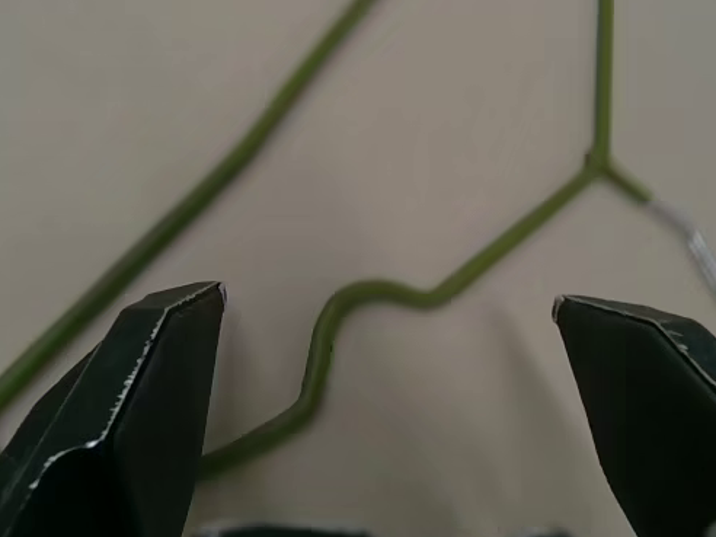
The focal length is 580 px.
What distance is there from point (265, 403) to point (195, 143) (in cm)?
6.4

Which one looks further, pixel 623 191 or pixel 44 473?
pixel 623 191

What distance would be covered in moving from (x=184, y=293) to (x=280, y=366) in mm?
39

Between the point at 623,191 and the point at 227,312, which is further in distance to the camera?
the point at 623,191

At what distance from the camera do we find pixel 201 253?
127 mm

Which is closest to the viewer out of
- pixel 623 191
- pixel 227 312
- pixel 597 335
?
pixel 597 335

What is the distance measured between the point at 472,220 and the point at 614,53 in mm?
105

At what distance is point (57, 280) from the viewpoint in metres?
0.115

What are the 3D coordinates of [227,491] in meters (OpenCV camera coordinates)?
(-0.025, 0.043, 0.110)

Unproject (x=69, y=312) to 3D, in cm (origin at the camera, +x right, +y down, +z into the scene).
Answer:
(-5.7, 0.9, 11.3)

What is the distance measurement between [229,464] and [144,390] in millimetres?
55

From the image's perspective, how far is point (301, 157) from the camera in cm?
14.6

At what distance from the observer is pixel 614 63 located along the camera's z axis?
208 millimetres

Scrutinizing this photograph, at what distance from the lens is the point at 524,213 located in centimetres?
16.5

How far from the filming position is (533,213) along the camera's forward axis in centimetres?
16.6

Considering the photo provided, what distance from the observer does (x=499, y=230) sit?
0.159 metres

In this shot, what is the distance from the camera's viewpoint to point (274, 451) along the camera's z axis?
0.380 feet

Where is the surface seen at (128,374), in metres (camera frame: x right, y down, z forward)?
(-0.025, 0.012, 0.063)

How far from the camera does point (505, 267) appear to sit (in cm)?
15.5

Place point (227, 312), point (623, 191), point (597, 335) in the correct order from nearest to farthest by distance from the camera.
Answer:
point (597, 335) → point (227, 312) → point (623, 191)

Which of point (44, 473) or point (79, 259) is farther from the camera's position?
point (79, 259)

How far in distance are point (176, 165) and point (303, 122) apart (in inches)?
1.40

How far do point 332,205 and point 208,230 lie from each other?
31 mm
